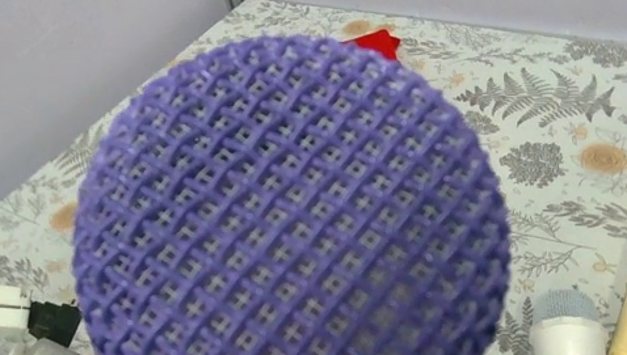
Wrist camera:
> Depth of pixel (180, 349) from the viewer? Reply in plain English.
Pixel (180, 349) lies at roughly 0.061 meters from the camera.
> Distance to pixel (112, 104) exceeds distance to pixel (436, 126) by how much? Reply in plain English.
In this image, pixel (112, 104) is behind pixel (436, 126) by roughly 0.772 meters.
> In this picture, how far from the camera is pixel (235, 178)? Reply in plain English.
Pixel (235, 178) appears at a camera distance of 0.068 meters.
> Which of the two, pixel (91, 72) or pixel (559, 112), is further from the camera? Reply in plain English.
Of pixel (91, 72) and pixel (559, 112), the one with the larger depth is pixel (91, 72).
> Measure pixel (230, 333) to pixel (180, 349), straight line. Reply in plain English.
Measured point to point, pixel (230, 333) and pixel (180, 349) are 0.006 meters apart.
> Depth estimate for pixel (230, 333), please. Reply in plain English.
From where the picture was taken, pixel (230, 333) is about 0.062 meters away.
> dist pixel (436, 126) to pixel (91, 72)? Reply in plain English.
Measured point to point, pixel (436, 126) and pixel (91, 72) are 0.816 meters apart.
